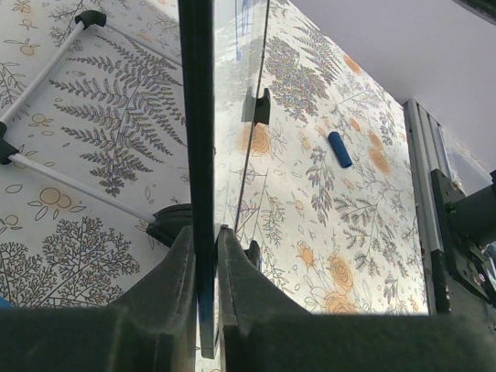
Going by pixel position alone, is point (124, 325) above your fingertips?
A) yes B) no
B
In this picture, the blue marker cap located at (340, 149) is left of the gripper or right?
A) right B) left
A
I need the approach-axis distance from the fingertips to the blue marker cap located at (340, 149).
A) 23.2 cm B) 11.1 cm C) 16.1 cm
A
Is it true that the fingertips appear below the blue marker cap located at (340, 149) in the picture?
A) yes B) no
A
